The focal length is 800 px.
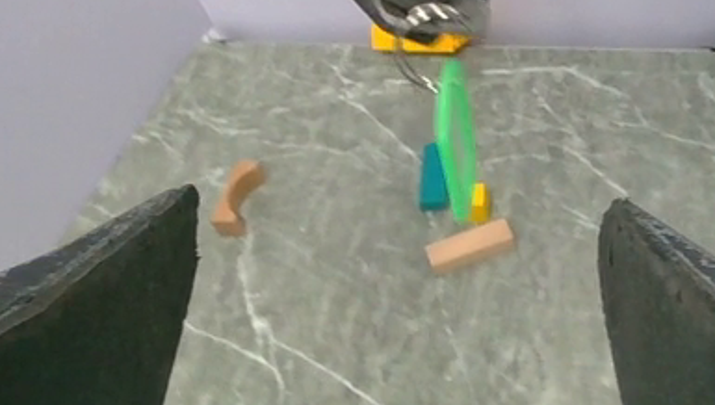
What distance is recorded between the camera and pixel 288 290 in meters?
0.74

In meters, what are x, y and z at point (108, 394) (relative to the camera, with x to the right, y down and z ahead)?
(-0.034, 0.026, 0.116)

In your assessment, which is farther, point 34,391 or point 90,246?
point 90,246

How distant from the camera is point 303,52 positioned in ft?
3.14

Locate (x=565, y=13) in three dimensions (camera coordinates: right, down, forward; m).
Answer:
(0.228, -0.206, 0.846)

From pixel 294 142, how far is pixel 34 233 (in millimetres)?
276

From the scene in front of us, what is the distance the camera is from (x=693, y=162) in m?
0.69

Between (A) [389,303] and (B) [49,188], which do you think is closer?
(A) [389,303]

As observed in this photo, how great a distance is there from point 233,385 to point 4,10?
1.372 feet

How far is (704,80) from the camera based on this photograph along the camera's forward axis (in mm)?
750

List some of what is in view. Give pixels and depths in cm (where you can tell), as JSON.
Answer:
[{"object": "ring", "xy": [446, 15]}, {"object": "small yellow block", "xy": [478, 203]}, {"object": "teal block", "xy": [433, 179]}, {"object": "curved brown block", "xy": [236, 197], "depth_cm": 81.9}]

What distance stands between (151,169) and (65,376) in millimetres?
824

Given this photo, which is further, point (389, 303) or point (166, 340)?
point (389, 303)

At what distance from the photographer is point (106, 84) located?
90.9 centimetres

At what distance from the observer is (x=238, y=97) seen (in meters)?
0.94

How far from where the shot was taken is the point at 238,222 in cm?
80.0

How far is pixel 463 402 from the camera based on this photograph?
0.62 meters

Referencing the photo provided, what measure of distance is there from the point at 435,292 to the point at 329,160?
0.21m
